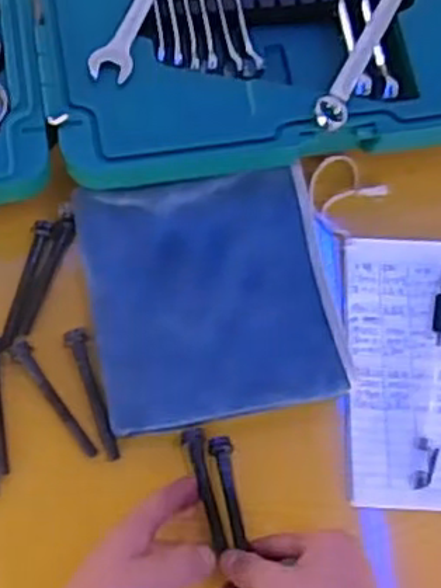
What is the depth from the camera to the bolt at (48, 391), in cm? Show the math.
Opposite edges: (15, 341), (90, 458)
True span parallel to the image plane ≈ 9.8 cm
Span in the image = √((90 − 15)² + (458 − 341)²) = 139 px
Focal length ≈ 860 px
Depth = focal length × true span ÷ span in the image = 860 × 9.8 ÷ 139 = 60.6 cm
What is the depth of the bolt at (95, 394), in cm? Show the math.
Opposite edges: (73, 329), (119, 457)
True span parallel to the image plane ≈ 9.5 cm
Span in the image = √((119 − 73)² + (457 − 329)²) = 136 px
Depth = focal length × true span ÷ span in the image = 860 × 9.5 ÷ 136 = 60.1 cm
